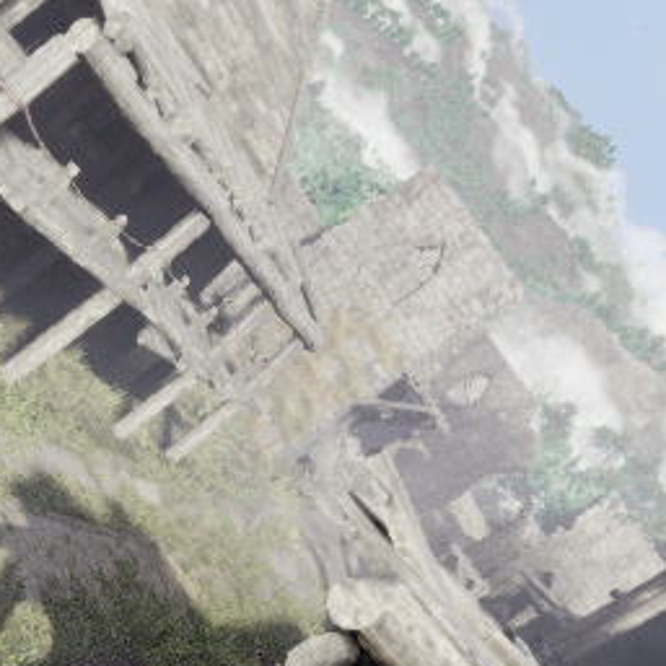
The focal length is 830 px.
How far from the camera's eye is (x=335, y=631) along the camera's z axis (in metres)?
5.35

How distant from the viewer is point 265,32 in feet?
52.3

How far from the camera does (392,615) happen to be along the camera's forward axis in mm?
5043

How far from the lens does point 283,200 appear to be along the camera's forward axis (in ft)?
111

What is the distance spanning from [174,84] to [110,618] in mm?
8403

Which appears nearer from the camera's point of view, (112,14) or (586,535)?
(112,14)

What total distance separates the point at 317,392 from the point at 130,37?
20193mm

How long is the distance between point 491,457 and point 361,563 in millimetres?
21595

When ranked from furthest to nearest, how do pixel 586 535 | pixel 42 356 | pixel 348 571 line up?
pixel 586 535, pixel 348 571, pixel 42 356

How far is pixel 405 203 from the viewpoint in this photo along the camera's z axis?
104 ft

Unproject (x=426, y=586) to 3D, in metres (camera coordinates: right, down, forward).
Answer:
(0.68, 1.87, 6.05)

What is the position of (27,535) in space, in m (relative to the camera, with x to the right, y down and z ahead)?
(-4.36, 2.89, 11.66)

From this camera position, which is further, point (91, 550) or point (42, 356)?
point (42, 356)

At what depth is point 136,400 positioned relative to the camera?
21642 mm

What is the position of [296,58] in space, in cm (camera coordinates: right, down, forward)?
(-75, -552, 1685)

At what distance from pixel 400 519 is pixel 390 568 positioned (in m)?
0.47

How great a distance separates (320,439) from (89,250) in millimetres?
20815

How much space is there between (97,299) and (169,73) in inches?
165

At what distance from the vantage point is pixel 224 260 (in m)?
20.0

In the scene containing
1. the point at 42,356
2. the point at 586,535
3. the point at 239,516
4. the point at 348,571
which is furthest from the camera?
the point at 586,535

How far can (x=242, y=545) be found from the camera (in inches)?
849

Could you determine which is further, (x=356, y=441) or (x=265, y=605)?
(x=356, y=441)

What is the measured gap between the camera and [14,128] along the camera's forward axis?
13.8m
